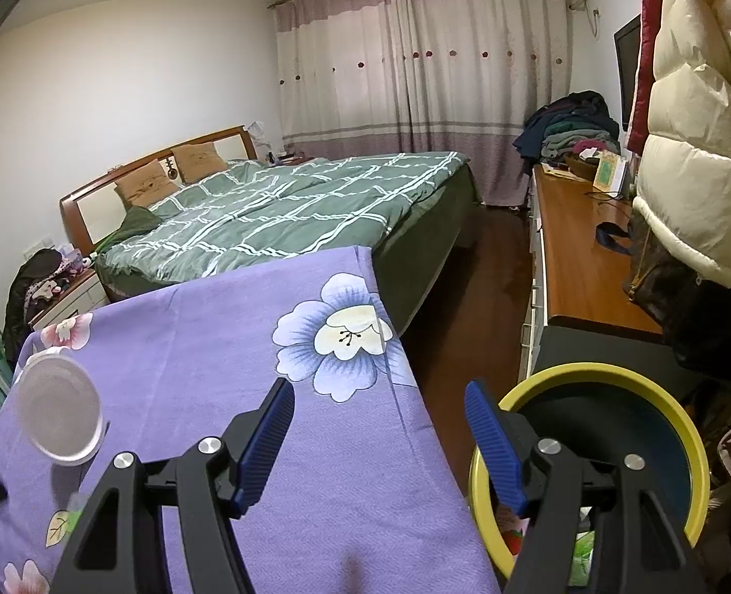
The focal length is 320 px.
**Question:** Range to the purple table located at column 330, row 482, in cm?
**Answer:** ~15.6 centimetres

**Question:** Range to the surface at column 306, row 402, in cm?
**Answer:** ~20.9 centimetres

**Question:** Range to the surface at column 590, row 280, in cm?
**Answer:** ~56.6 centimetres

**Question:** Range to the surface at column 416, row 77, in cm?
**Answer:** ~231.4 centimetres

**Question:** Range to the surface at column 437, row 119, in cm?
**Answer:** ~245.4 centimetres

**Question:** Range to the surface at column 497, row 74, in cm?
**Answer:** ~199.5 centimetres

